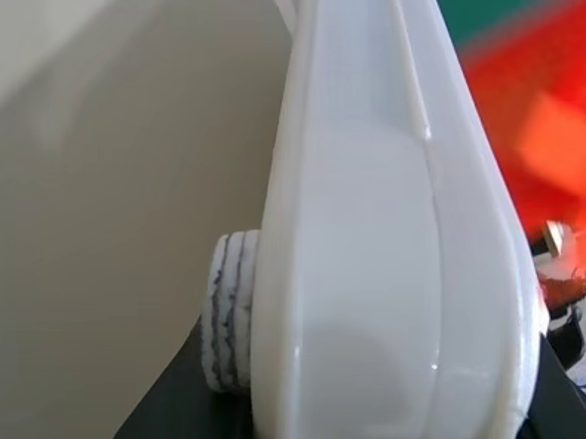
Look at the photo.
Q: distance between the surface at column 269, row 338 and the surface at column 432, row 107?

3.7 cm

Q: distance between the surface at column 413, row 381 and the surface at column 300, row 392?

1.1 cm

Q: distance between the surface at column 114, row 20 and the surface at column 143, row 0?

1.4 cm

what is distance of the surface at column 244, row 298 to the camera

6.7 cm

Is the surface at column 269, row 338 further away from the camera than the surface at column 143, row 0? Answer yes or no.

No

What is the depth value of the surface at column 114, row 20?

13.7 cm

